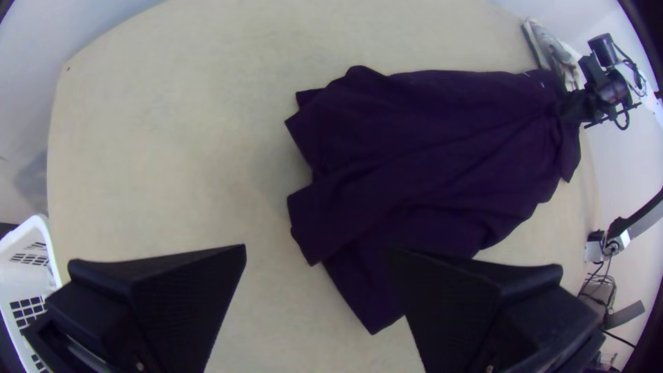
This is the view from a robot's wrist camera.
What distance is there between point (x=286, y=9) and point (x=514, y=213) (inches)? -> About 13.5 in
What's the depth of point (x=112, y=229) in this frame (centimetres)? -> About 16.1 cm
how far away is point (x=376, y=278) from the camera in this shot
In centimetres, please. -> About 16.8 cm
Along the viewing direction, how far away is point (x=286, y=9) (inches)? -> About 8.6 in
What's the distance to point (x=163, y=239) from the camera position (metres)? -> About 0.169 m
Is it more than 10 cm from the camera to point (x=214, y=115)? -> Yes
